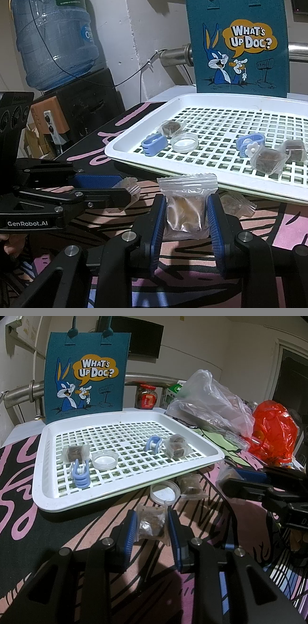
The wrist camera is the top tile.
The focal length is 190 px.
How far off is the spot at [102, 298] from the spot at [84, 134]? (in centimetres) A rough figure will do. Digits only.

54

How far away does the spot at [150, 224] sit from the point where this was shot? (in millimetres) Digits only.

91

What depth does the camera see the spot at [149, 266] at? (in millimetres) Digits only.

69

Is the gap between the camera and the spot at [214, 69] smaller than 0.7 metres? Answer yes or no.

yes

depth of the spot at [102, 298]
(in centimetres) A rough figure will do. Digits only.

5

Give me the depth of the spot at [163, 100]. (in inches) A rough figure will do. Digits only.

21

